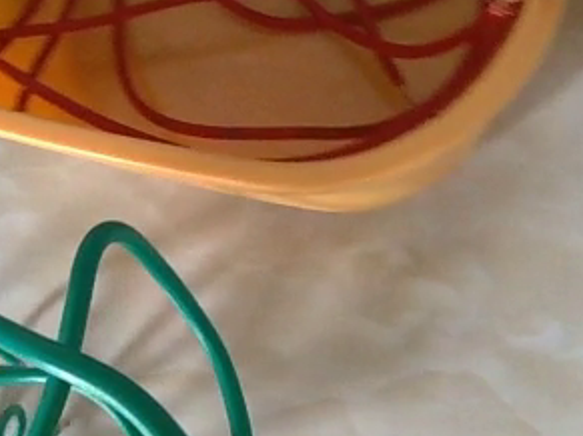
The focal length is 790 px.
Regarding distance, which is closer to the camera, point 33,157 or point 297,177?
point 297,177

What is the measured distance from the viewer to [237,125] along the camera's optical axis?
0.735 feet

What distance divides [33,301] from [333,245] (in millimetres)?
90

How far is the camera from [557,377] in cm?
19.5

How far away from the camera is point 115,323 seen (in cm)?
22.0

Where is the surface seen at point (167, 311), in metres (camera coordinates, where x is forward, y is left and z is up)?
(0.218, 0.035, -0.026)

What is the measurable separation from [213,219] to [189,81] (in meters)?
0.042

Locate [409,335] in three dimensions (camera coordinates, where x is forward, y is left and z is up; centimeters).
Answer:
(20.4, -3.0, -3.0)

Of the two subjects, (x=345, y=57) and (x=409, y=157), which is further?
(x=345, y=57)

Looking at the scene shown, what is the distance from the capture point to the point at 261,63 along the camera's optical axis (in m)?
0.227

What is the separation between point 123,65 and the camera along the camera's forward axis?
9.10 inches

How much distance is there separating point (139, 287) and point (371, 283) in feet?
0.214

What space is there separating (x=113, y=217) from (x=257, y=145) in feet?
0.157

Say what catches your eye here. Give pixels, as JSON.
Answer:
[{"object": "green cable", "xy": [33, 425]}]

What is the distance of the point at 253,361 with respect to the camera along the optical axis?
0.210m

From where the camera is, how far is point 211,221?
22.2cm

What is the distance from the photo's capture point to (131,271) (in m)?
0.223

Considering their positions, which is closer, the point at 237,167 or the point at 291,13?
the point at 237,167
